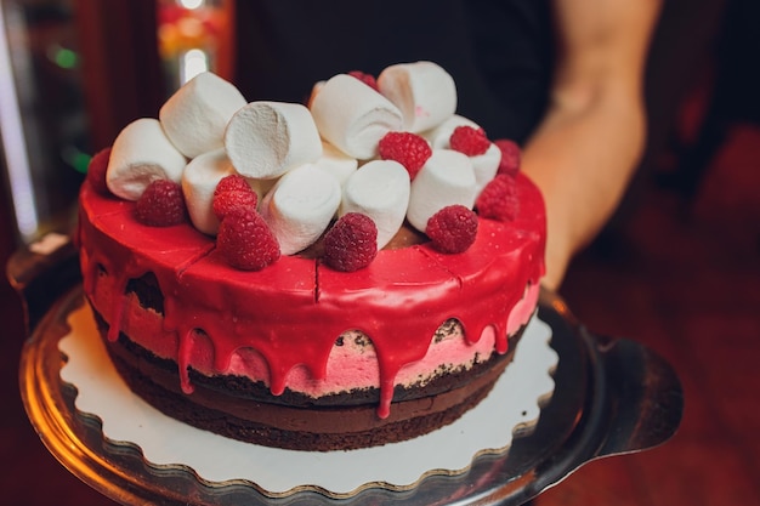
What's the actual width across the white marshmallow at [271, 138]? Around 3.8 cm across.
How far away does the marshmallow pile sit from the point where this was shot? Maybe 46.3 cm.
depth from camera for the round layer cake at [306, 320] Maybe 43.9 cm.
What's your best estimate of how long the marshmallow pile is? close to 16.4 cm
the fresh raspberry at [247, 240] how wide Maybe 2.5 cm.
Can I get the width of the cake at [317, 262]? 19.1 cm wide.
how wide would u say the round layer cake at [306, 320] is It's about 17.7 cm across.
